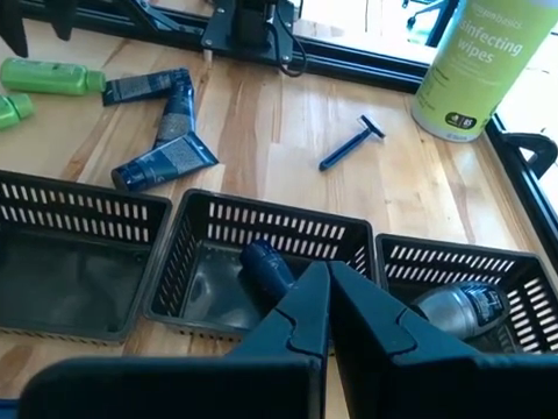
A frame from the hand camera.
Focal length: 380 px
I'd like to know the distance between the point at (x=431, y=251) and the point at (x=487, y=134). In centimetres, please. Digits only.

30.8

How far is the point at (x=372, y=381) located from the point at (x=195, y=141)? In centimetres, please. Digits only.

36.1

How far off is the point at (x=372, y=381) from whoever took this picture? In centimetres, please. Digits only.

6.5

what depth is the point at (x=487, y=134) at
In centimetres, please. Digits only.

52.5

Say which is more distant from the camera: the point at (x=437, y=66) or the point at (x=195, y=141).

point at (x=437, y=66)

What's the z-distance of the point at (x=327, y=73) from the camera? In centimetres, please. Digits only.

55.1

